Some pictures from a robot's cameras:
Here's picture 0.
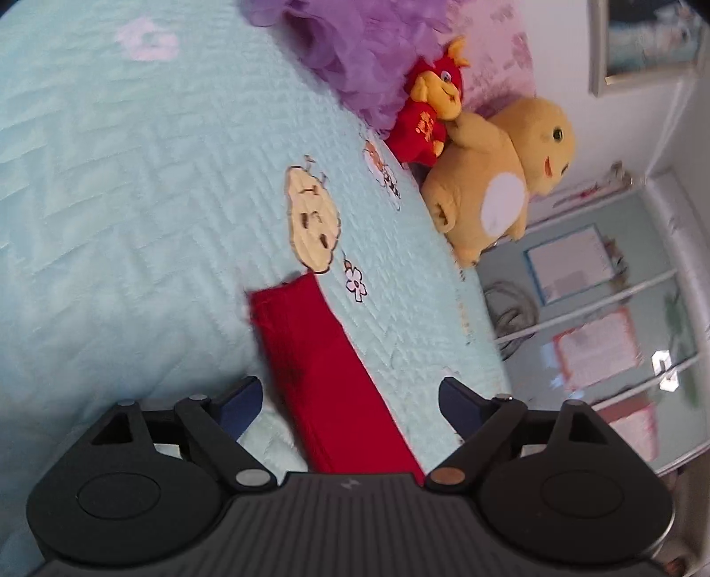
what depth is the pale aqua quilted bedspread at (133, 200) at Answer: 12 centimetres
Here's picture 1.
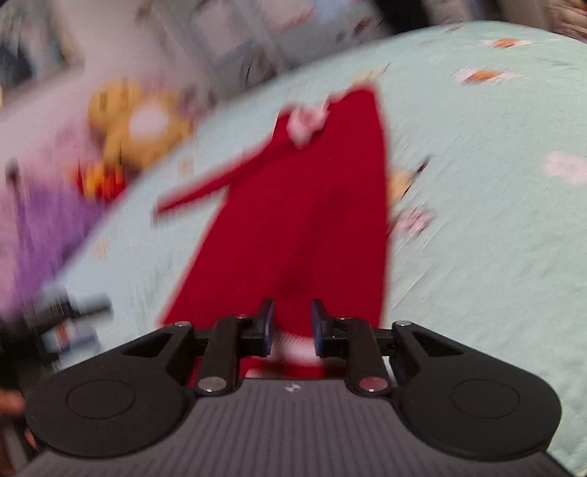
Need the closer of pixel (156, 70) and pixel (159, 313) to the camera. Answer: pixel (159, 313)
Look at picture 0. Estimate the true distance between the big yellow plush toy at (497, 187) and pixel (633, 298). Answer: 179 centimetres
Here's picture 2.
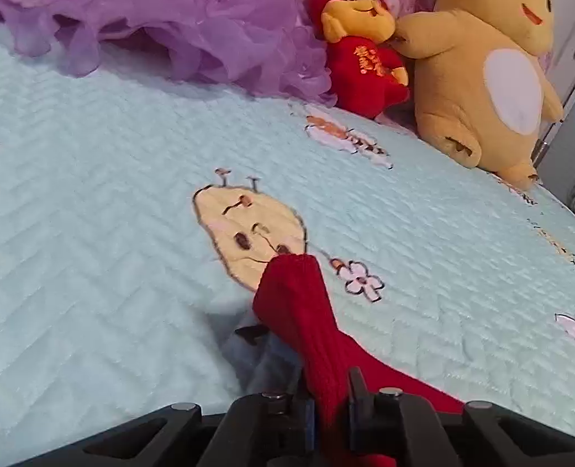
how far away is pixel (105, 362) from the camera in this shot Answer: 13 centimetres
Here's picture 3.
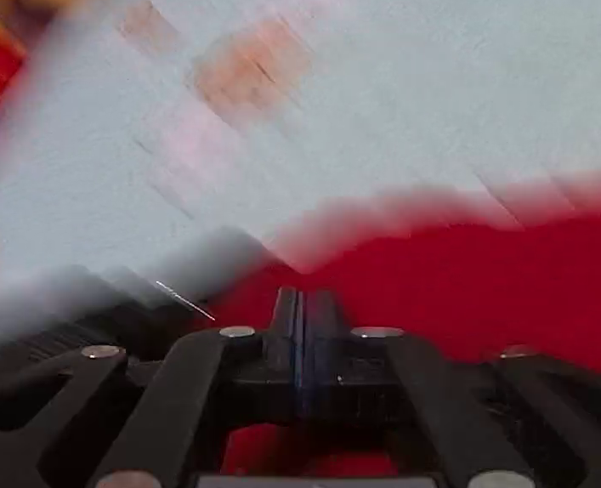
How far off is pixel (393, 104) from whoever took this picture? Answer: 30 centimetres
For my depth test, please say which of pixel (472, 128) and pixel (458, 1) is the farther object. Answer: pixel (458, 1)
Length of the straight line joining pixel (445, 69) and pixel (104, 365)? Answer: 24 centimetres
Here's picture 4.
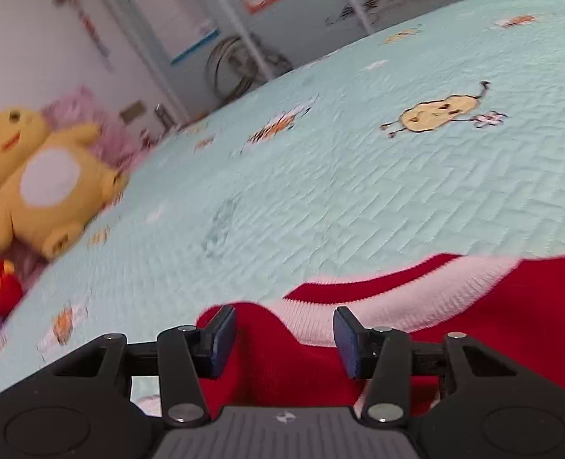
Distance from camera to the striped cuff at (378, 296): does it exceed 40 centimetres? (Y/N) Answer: N
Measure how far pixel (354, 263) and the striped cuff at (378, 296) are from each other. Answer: 5 centimetres
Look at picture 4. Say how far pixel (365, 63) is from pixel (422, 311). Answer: 64 centimetres
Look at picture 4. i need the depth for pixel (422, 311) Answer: 15 centimetres
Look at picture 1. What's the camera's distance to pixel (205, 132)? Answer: 115 centimetres
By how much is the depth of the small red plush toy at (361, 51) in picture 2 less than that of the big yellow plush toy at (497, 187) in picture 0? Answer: 19 centimetres
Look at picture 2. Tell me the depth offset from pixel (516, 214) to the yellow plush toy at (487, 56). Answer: 14 centimetres
